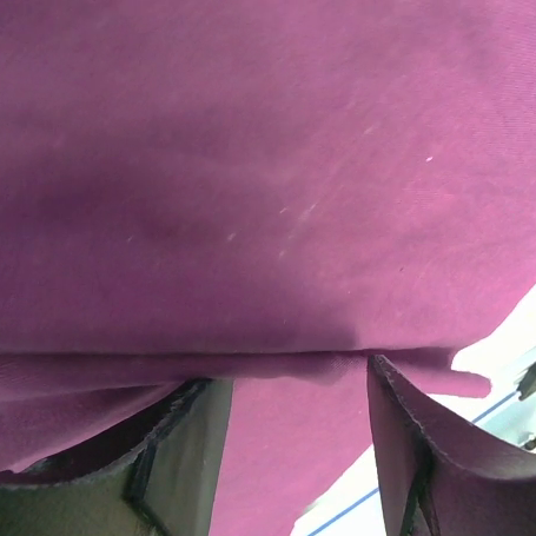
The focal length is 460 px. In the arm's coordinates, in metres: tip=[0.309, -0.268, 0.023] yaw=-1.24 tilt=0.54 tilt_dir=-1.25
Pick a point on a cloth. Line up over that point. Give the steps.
Cloth: pixel (263, 190)
Where the gripper would land: (286, 339)
Offset right in the image: about -0.001 m
Offset up in the image: about 0.059 m
Image right, in the arm's axes = (cos(yaw), sin(yaw)) = (cos(-1.24), sin(-1.24)) = (0.325, -0.946)
Image up, in the arm's axes = (-sin(yaw), cos(yaw)) = (0.946, 0.325)
Move = offset right * image right + offset up * image up = -0.001 * (0.325, -0.946) + 0.059 * (0.946, 0.325) = (0.055, 0.020) m
Target = tip + move = (0.309, -0.268) + (0.055, 0.020) = (0.364, -0.248) m
Distance to move = sqrt(0.055^2 + 0.020^2) = 0.059 m
Lined up before moving (within 0.02 m)? 0.059 >= 0.02, so no
